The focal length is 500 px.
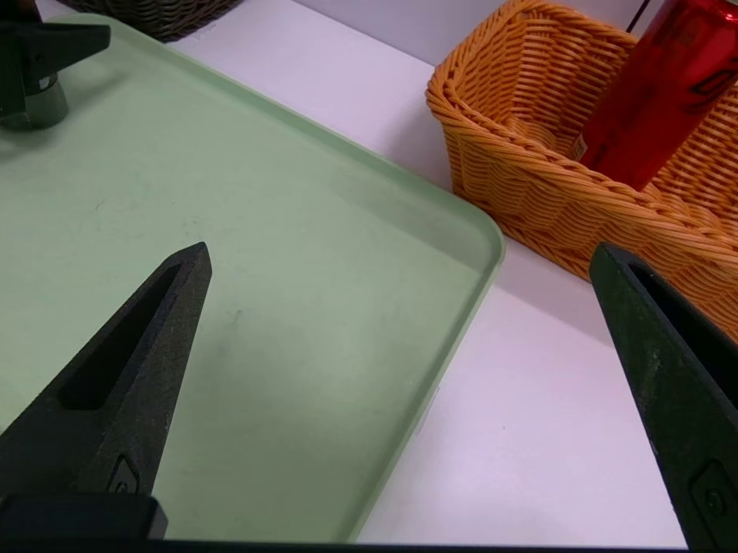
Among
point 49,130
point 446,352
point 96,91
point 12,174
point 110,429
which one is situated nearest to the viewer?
point 110,429

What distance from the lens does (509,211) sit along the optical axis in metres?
0.32

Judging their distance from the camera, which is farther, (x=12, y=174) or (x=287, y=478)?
(x=12, y=174)

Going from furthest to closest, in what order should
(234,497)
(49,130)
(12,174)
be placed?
(49,130)
(12,174)
(234,497)

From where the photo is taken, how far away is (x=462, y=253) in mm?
320

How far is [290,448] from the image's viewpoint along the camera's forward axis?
0.23 meters

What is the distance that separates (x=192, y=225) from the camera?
29.4 centimetres

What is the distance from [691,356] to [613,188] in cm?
19.1

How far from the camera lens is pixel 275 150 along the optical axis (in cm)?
34.8

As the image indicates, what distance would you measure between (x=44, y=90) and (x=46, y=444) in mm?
310

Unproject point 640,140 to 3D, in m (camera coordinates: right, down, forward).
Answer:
(0.164, -0.082, 0.305)

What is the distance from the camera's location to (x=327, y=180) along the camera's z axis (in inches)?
13.34

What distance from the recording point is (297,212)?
0.32m

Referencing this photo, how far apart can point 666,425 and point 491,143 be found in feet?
0.65

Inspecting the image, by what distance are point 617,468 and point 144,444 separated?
0.25m

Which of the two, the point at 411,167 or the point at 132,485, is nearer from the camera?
the point at 132,485

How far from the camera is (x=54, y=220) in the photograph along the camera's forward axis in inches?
10.94

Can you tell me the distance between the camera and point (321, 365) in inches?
10.08

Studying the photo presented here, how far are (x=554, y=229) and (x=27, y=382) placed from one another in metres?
0.30

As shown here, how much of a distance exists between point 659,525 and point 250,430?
0.20 m

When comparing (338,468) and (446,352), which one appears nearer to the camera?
(338,468)

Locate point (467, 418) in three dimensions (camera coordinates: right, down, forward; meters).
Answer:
(0.050, 0.073, 0.256)

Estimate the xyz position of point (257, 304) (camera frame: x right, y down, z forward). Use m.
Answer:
(-0.061, 0.015, 0.270)
